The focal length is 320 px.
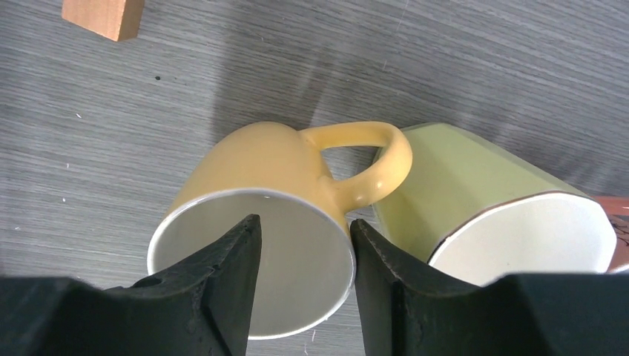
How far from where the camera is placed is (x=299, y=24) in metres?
0.18

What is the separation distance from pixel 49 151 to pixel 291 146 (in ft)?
0.53

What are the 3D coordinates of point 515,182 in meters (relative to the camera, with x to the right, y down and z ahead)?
(0.077, 0.000, 0.120)

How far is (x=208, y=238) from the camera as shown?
160 millimetres

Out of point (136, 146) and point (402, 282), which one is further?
point (136, 146)

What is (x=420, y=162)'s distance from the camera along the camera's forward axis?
156 millimetres

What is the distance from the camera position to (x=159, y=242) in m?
0.12

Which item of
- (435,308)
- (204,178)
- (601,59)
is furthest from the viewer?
(601,59)

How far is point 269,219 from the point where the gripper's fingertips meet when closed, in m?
0.05

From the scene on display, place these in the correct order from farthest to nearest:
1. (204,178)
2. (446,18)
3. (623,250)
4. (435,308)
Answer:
1. (446,18)
2. (623,250)
3. (204,178)
4. (435,308)

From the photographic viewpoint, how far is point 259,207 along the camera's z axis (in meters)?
0.20

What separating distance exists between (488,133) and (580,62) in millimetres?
69

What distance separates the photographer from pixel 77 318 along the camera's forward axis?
0.118 ft

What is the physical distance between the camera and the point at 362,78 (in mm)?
197

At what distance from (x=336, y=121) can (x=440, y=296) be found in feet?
0.56

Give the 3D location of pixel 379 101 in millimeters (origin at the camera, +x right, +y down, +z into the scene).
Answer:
(44, -51, 205)

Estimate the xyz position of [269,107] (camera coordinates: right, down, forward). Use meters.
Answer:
(-0.025, -0.046, 0.199)

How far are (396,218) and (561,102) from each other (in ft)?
0.55

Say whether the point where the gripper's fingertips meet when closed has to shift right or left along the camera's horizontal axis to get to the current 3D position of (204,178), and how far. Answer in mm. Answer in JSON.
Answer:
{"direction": "left", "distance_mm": 38}

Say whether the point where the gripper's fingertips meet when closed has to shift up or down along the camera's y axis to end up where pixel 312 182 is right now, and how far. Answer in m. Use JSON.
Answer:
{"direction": "up", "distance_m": 0.018}

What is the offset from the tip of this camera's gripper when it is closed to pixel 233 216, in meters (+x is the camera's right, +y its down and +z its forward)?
(-0.041, 0.002, 0.033)

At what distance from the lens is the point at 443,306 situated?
0.156ft

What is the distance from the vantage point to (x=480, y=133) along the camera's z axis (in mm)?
224

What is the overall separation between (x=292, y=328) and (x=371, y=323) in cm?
5.9

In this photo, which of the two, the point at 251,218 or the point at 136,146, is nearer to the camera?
the point at 251,218

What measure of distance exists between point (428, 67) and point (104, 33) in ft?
0.58

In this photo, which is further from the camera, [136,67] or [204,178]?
[136,67]
